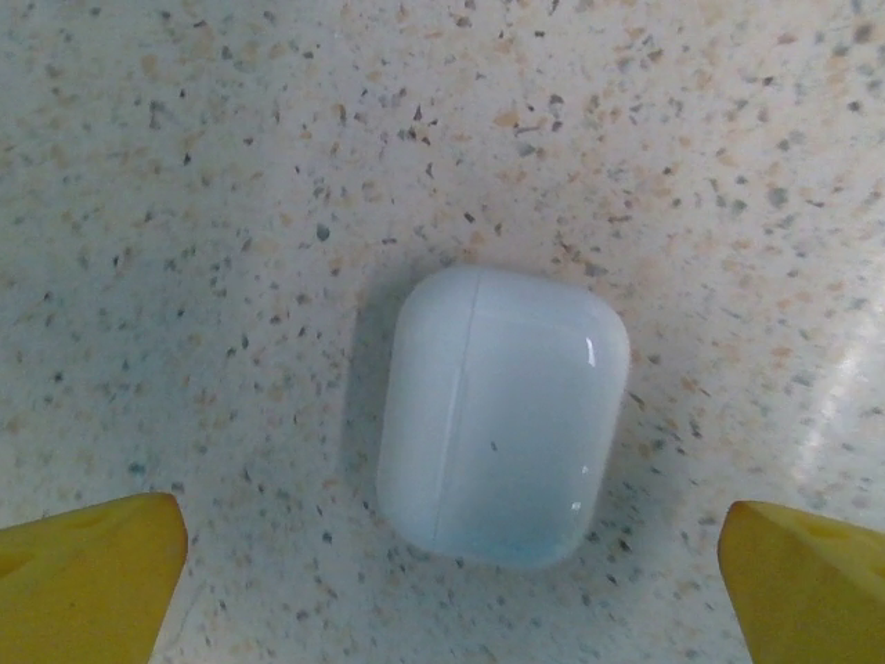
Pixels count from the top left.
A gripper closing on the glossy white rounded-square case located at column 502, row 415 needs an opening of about 4.4 centimeters.
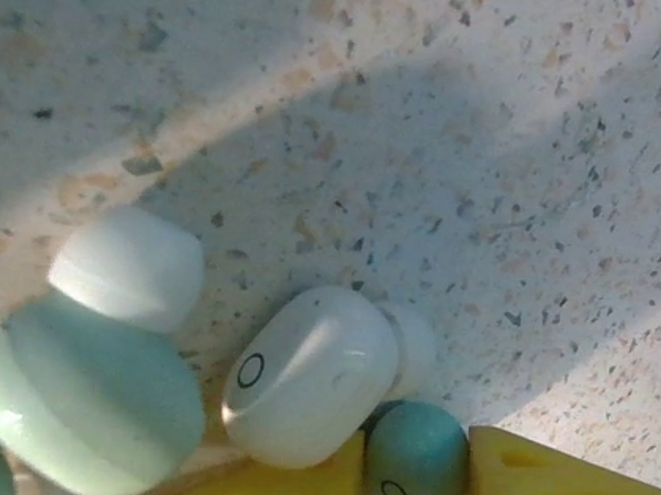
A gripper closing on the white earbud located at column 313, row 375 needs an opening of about 1.7 centimeters.
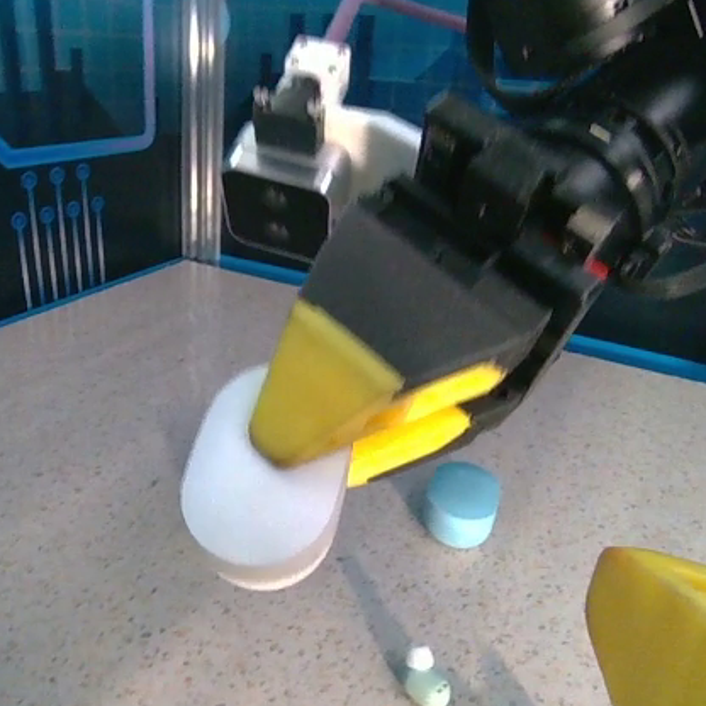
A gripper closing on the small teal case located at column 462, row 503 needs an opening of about 4.1 centimeters.
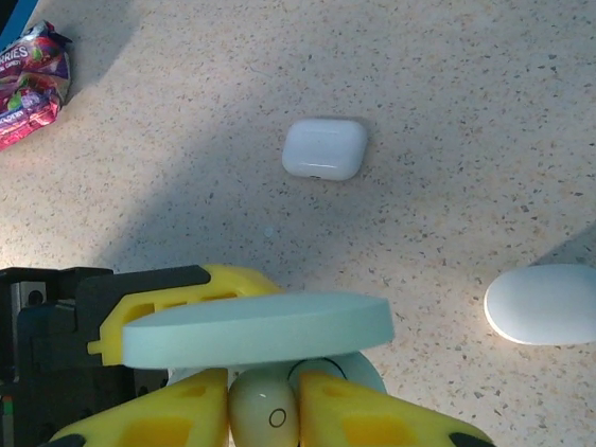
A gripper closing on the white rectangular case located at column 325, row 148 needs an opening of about 5.9 centimeters.
